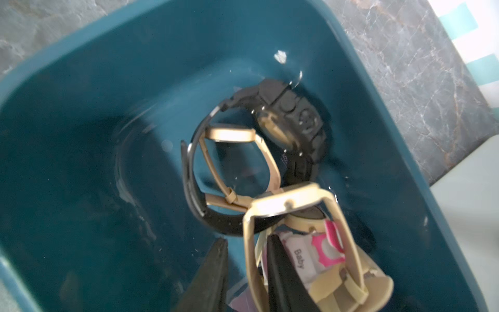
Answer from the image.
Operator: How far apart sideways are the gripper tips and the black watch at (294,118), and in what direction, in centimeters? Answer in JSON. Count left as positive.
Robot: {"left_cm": -2.5}
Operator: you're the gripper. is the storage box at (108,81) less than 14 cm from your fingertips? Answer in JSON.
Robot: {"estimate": true}
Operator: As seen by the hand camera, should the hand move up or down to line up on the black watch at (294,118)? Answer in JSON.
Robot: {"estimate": "up"}
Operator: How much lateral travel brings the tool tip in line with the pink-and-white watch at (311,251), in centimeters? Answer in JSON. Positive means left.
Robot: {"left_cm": -3.3}
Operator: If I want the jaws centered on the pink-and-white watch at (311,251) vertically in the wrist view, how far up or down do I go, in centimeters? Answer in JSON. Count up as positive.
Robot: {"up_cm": 0.6}
